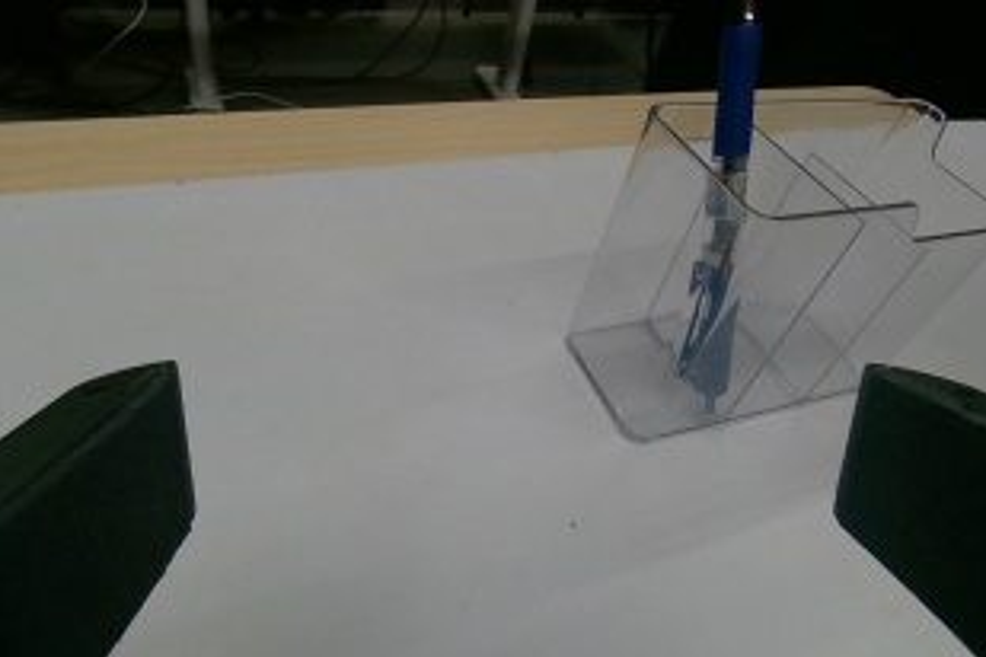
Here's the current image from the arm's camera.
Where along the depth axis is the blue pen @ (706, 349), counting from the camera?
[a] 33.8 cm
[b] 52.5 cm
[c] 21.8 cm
c
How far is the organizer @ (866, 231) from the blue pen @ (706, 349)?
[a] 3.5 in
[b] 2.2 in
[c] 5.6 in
b
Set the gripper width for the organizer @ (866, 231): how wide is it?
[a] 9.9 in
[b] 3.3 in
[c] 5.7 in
c
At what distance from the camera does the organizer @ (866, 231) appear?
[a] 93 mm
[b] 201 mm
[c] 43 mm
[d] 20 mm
b
